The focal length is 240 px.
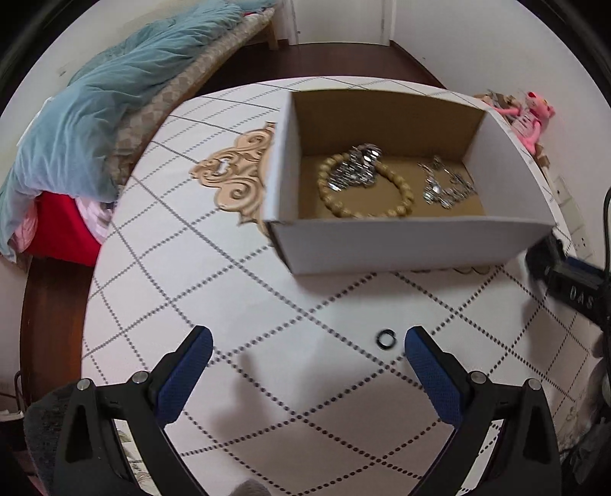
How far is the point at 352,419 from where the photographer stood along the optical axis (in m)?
0.121

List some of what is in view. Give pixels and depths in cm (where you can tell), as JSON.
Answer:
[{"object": "silver charm bracelet", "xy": [446, 187]}, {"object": "white cardboard box", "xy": [404, 244], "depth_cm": 11.4}, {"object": "small black ring", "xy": [386, 339]}, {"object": "blue duvet", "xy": [95, 107]}, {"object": "wooden bead bracelet", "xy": [405, 193]}, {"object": "patterned table", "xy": [228, 289], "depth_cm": 16.2}]

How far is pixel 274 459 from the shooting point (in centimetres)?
11.2

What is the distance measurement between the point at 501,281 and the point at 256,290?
196 millimetres

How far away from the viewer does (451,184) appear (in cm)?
18.1

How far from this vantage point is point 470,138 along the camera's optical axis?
6.35 inches

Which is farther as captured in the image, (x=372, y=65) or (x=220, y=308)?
(x=372, y=65)

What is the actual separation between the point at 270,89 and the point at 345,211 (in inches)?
9.94

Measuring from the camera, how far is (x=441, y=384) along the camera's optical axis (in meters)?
0.070

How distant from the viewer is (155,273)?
0.564ft

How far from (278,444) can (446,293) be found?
155 mm

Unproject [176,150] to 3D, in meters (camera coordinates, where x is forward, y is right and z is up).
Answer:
(0.238, -0.164, 0.137)

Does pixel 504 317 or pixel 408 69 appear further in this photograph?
pixel 408 69

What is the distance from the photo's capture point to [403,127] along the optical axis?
166 millimetres

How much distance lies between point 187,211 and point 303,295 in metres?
0.134

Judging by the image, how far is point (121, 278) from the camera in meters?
0.174

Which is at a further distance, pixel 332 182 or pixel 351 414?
pixel 332 182

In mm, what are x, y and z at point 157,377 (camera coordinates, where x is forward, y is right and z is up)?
(64, -54, -43)
